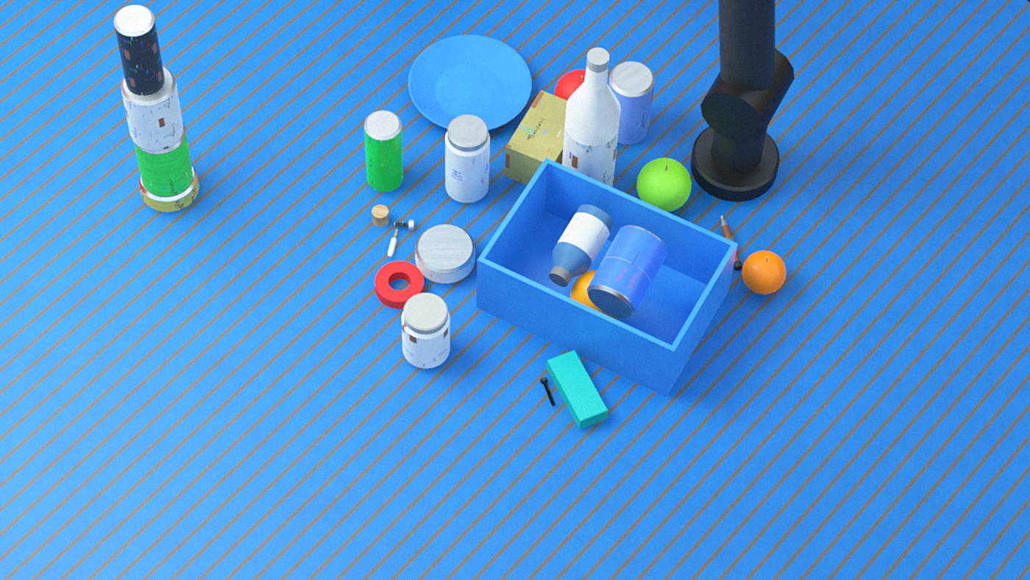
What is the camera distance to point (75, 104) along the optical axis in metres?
3.26

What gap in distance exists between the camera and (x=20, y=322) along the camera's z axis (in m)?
3.05

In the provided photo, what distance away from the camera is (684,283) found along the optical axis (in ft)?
10.21

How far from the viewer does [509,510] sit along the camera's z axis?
290.8 centimetres

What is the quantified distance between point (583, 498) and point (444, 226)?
461 mm

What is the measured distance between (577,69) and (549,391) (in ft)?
1.88

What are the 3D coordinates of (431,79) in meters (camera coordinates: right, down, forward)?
(-0.126, -0.317, 3.295)

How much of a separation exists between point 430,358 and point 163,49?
70.2 cm

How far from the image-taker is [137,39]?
9.340 ft

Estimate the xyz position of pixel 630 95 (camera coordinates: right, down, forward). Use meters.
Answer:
(0.167, -0.281, 3.146)

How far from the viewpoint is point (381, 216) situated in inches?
123.47

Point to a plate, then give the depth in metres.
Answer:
(469,81), 3.300 metres

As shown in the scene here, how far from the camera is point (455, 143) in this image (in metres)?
3.07

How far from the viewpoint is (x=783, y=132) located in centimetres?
326.8

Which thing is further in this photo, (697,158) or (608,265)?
(697,158)

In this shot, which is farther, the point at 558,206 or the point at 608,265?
the point at 558,206

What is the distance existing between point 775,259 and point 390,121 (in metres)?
0.58

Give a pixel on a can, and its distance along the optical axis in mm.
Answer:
(154, 115), 2968 mm
